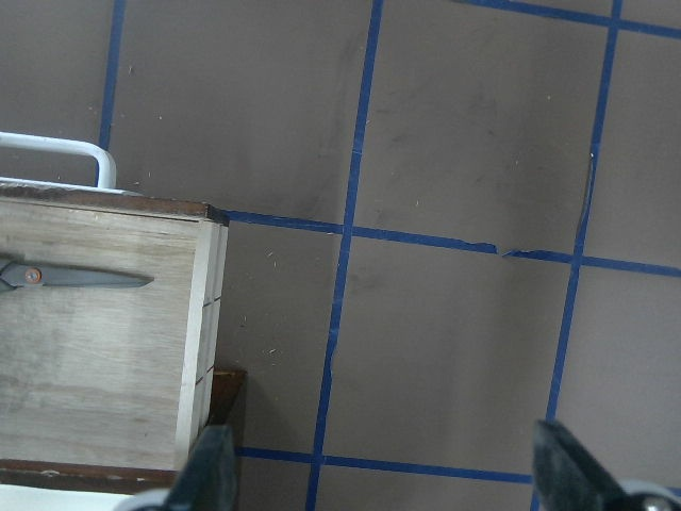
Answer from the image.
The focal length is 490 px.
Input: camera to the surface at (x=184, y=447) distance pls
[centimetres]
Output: 32.2 centimetres.
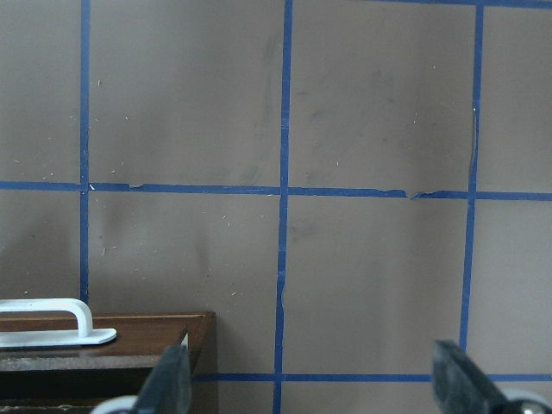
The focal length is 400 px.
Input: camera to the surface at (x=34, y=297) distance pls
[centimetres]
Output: 49.4 centimetres.
